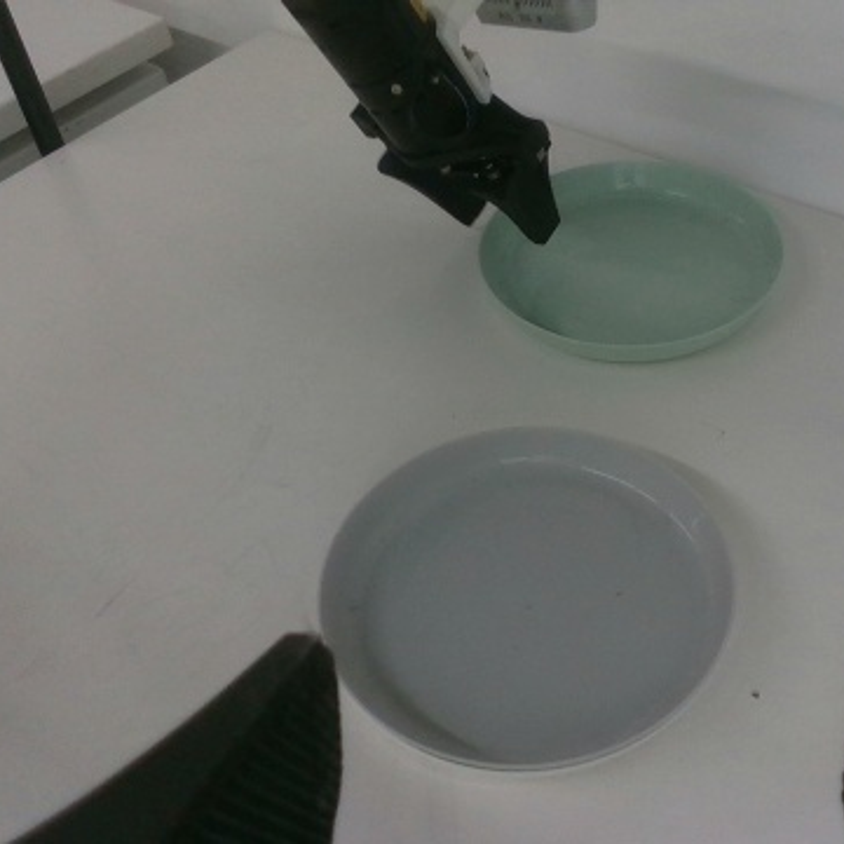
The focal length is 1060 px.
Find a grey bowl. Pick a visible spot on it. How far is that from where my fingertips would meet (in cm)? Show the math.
Where the fingertips would meet: pixel (601, 704), depth ≈ 11.9 cm
Grey bowl: pixel (531, 596), depth ≈ 48.8 cm
Ahead = object depth − fingertip depth = 48.8 − 11.9 = 36.9 cm
Right of the fingertips ≈ -1.2 cm
Down from the fingertips ≈ 4.9 cm
Straight-line distance = √(ahead² + right² + down²) = √(36.9² + (-1.2)² + 4.9²) = 37.2 cm
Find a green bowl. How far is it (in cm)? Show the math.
Location: (648, 261)
Edge pixels: (479, 260), (781, 260)
Size in the image = 781 − 479 = 302 px
Physical size ≈ 17.8 cm
Depth = focal length × physical size / size in the image = 1060 × 17.8 / 302 = 62.5 cm
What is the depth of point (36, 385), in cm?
60.9
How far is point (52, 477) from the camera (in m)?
0.560
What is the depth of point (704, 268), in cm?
63.3
